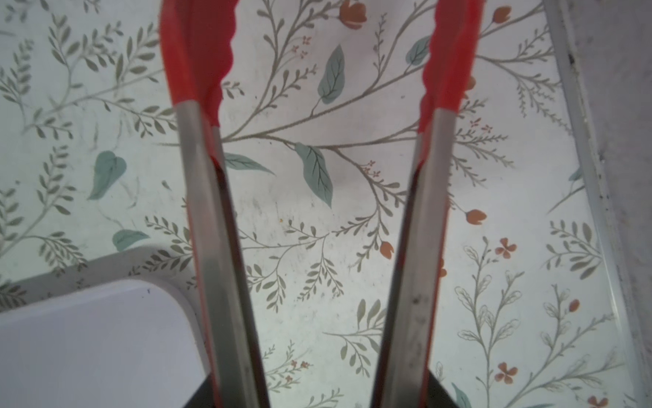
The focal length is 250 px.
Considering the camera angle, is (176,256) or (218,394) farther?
(176,256)

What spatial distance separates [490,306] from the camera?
15.7 cm

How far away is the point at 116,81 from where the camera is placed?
0.14 m

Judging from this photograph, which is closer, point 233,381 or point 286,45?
point 233,381

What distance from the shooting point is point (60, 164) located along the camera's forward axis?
0.15m

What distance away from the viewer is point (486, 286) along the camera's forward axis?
0.16m

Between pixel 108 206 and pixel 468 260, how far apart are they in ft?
0.74

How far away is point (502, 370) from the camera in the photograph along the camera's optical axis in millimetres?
160

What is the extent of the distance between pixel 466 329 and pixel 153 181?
0.701 feet

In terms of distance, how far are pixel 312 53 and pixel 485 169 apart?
12.2cm

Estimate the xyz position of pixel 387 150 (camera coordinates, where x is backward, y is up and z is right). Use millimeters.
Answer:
(-149, 30, 37)

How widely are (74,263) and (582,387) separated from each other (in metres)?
0.33

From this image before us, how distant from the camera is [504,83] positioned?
0.15 metres

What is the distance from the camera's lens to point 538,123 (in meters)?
0.15

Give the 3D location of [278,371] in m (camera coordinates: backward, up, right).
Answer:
(-0.158, -0.100, -0.031)

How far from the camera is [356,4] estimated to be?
143mm

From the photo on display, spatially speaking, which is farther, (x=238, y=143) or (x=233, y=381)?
(x=238, y=143)
